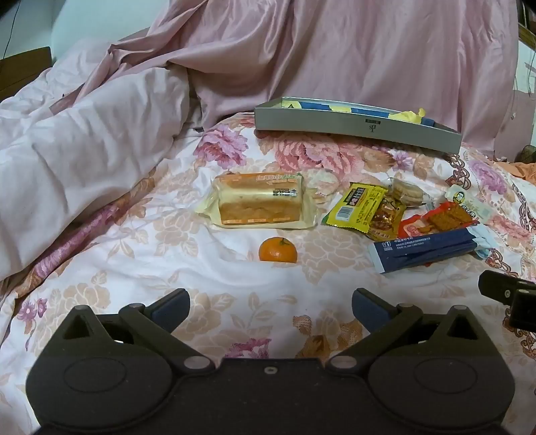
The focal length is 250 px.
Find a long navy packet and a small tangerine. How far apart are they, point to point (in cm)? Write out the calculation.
Long navy packet: pixel (425, 249), depth ≈ 25.0 cm
Small tangerine: pixel (278, 250), depth ≈ 25.1 cm
Gap in the image plane ≈ 17.2 cm
Depth gap = 25.1 - 25.0 = 0.1 cm
Straight-line distance = √(gap in the image plane² + depth gap²) = √(17.2² + 0.1²) = 17.2 cm
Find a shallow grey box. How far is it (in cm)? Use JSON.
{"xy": [355, 125], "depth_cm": 36.0}
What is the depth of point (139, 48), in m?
0.407
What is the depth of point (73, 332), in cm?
6.5
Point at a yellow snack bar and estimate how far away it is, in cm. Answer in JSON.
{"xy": [355, 206], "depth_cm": 32.3}
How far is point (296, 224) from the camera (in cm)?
30.2
